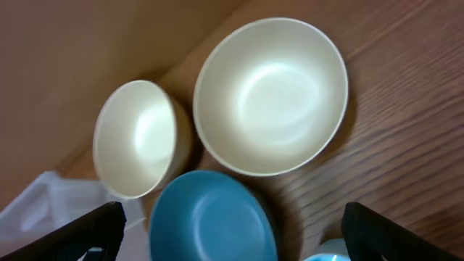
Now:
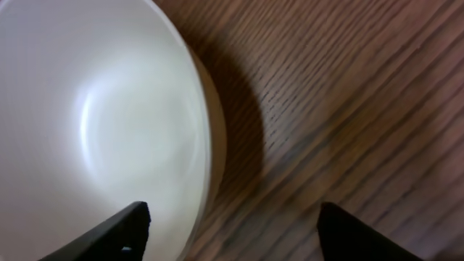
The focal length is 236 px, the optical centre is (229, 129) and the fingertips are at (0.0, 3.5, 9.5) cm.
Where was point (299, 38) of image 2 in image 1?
[392, 76]
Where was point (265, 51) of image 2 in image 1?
[370, 78]
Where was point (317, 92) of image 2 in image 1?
[395, 108]
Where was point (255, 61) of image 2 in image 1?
[362, 82]
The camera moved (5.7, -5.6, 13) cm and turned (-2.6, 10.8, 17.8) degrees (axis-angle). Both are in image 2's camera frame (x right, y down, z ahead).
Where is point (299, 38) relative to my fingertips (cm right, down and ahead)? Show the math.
In image 1: (392, 76)
Lens distortion: small, but the point shifts too little to triangulate reliably
Estimated depth ~ 13.8 cm
Right of the camera = (x - centre x) * depth / focal length = (299 - 229) * 13.8 / 236 = 4.1 cm
Down from the camera = (y - centre y) * depth / focal length = (38 - 129) * 13.8 / 236 = -5.3 cm
Offset = (right, down, depth) - fingertips = (4.1, -5.3, 13.8) - (0.0, 3.5, 9.5) = (4.1, -8.8, 4.3) cm
Between the fingers? no
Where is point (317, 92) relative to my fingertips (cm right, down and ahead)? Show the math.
In image 1: (395, 108)
Lens distortion: small
With the camera's turn undone = (395, 108) rotated by (2.6, -10.8, -17.8) degrees = (323, 61)
Parallax in y = 61 - 92 = -31 px
Pixels from centre = 61 - 129 = -68 px
Depth = (focal length * move down - pixels from centre * move ahead) / parallax = (236 * (-5.6) - (-68) * 13) / (-31) = (-1321.6 - (-884)) / (-31) = -437.6 / (-31) = 14.1 cm
Right of the camera = (x - centre x) * depth / focal length = (317 - 229) * 14.1 / 236 = 5.3 cm
Down from the camera = (y - centre y) * depth / focal length = (92 - 129) * 14.1 / 236 = -2.2 cm
Offset = (right, down, depth) - fingertips = (5.3, -2.2, 14.1) - (0.0, 3.5, 9.5) = (5.3, -5.7, 4.6) cm
Between the fingers? no
